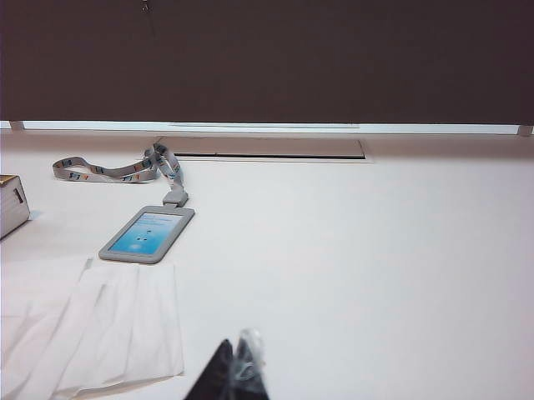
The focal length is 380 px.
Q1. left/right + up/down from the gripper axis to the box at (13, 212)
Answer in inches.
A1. 11.5 inches left, 6.3 inches down

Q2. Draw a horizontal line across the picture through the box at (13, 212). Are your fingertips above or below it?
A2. below

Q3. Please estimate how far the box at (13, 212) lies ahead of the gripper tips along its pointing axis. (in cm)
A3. around 29.6 centimetres

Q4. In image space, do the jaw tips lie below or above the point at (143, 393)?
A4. above

